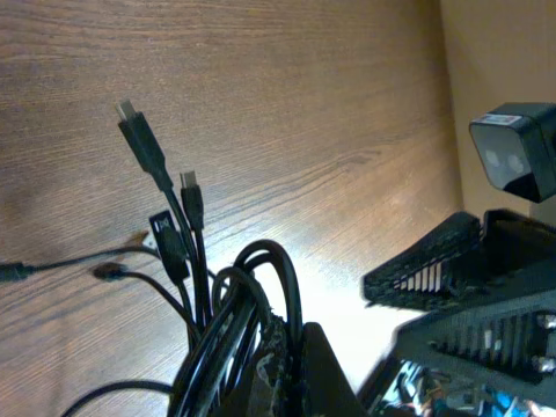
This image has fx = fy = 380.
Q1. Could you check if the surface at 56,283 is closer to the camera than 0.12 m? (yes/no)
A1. no

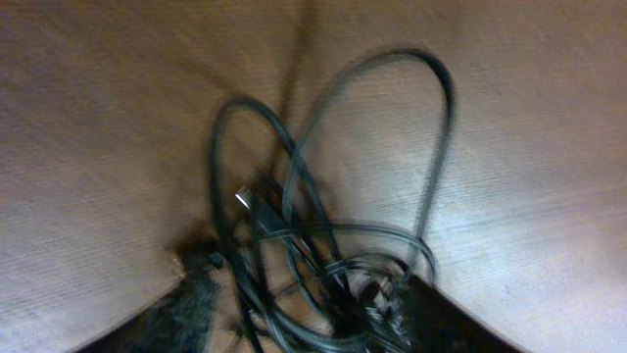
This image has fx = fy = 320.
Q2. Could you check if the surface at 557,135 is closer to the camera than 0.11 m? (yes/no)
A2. no

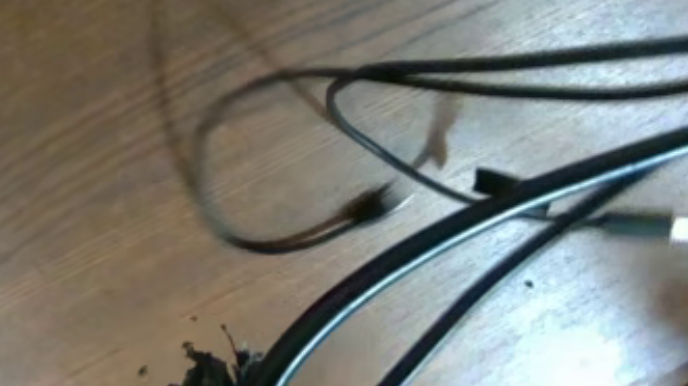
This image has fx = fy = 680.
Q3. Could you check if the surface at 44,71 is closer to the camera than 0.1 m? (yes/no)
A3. no

